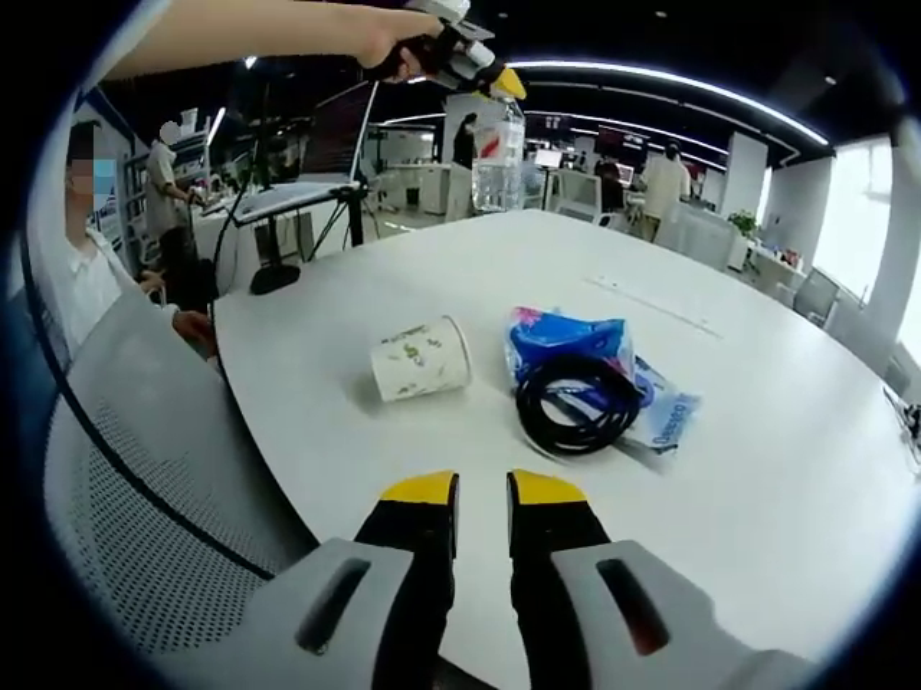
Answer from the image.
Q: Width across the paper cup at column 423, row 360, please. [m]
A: It measures about 0.058 metres.
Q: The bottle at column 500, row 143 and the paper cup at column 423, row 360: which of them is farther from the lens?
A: The bottle, I'd say.
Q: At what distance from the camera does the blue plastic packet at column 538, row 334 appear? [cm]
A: I'd estimate 31.4 centimetres.
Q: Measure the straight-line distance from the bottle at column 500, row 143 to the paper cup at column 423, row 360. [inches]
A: That's roughly 10.5 inches.
